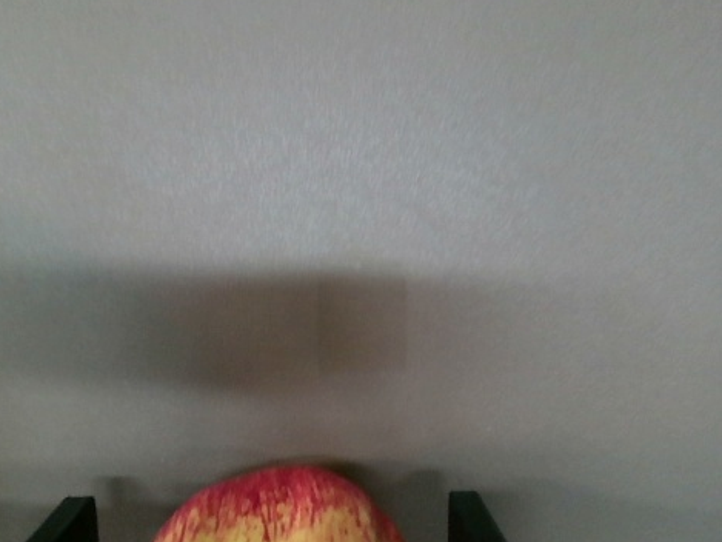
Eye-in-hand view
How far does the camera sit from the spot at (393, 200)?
approximately 15.7 cm
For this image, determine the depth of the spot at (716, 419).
approximately 16.7 cm
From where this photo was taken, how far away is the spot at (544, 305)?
approximately 16.1 cm
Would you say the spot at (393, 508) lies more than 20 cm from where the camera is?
no
